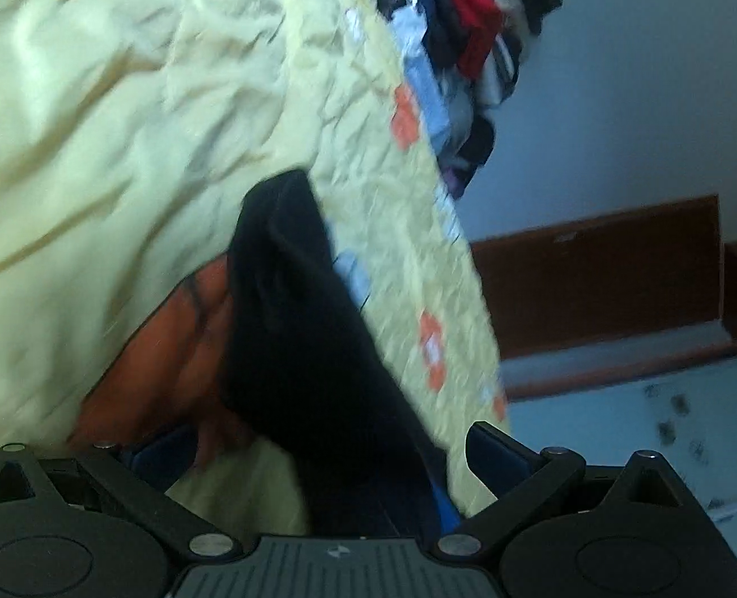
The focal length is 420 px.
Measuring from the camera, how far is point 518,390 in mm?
1777

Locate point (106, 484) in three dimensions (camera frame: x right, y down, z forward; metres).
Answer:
(-0.053, 0.037, 0.068)

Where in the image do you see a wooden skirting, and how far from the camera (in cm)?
(603, 289), 255.0 cm

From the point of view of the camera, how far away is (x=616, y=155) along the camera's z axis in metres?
2.18

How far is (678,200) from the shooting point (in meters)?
2.18

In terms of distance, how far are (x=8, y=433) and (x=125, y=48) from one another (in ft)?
0.49

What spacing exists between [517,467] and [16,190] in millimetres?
164

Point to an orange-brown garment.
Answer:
(161,363)

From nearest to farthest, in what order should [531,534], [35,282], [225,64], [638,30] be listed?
[531,534]
[35,282]
[225,64]
[638,30]

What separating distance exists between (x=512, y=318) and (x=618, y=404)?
1.37m

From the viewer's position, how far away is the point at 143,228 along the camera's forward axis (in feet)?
0.45

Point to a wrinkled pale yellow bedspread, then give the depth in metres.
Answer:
[31,171], 0.095 metres

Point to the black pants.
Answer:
(303, 329)

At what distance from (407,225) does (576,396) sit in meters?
1.55

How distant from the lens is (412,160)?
54.0 centimetres

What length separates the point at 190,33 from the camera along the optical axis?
6.76 inches

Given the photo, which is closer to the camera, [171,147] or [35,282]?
[35,282]

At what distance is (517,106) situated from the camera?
2.21m

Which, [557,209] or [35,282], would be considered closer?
[35,282]

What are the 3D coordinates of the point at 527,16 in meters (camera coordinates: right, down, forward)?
(0.805, -1.407, 1.646)

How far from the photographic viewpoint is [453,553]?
58 millimetres
